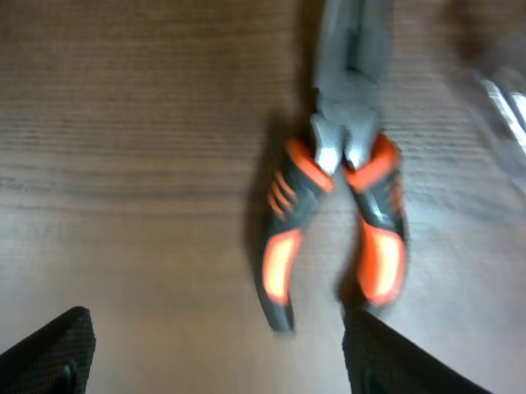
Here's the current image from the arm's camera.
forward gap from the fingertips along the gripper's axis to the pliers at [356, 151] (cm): 3.4
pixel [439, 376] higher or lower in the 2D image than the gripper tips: lower
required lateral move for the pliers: right
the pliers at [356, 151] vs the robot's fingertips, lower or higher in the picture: higher
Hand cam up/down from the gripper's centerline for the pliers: up
